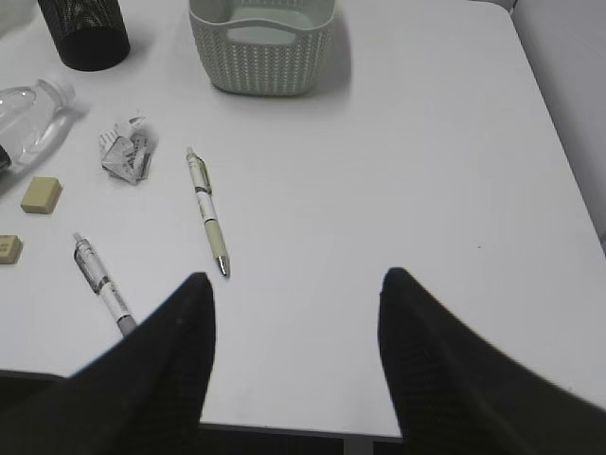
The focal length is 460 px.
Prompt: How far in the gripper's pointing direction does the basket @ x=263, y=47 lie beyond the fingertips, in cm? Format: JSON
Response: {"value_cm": 37.3}

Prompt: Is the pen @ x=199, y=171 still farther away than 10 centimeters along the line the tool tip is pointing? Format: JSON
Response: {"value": true}

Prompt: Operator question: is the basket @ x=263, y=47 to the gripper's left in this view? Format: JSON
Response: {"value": true}

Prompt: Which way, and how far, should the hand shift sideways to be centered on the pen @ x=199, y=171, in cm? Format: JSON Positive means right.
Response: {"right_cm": -8.9}

